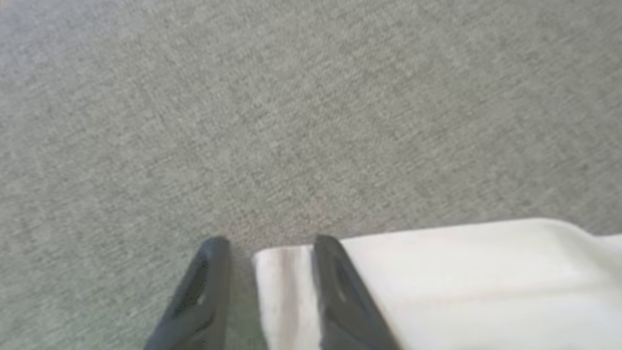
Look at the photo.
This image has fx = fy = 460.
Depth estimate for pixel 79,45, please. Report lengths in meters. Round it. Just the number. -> 0.12
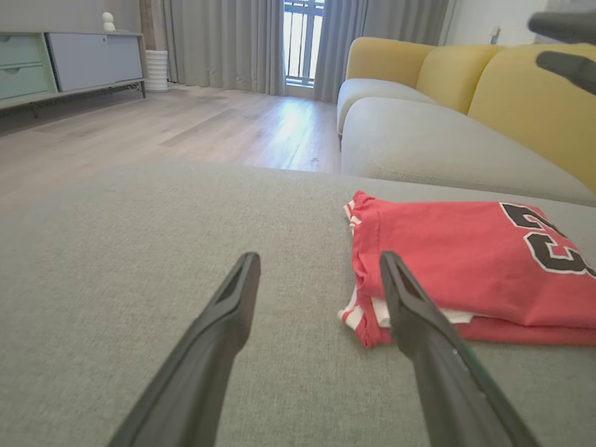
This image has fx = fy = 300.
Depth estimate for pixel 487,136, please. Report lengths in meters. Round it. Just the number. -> 0.90
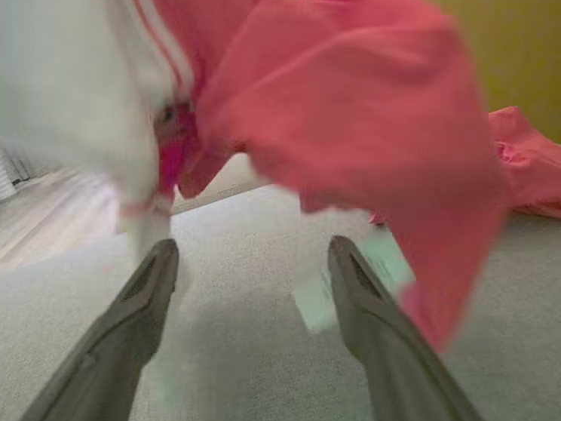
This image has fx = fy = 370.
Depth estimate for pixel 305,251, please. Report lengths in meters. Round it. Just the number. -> 0.33
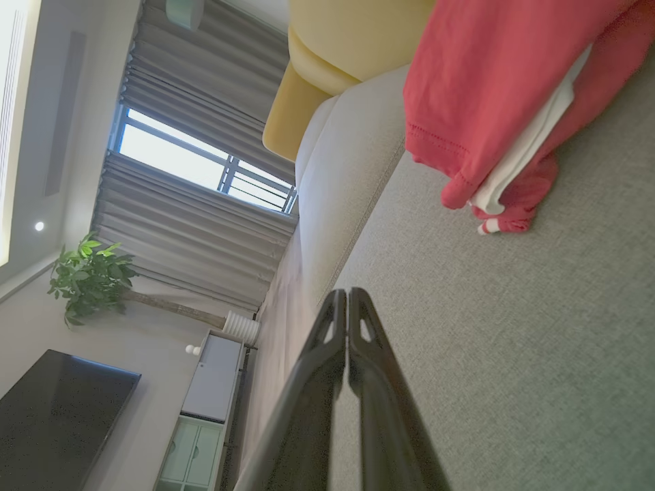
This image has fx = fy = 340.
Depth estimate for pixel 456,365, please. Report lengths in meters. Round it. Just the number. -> 0.18
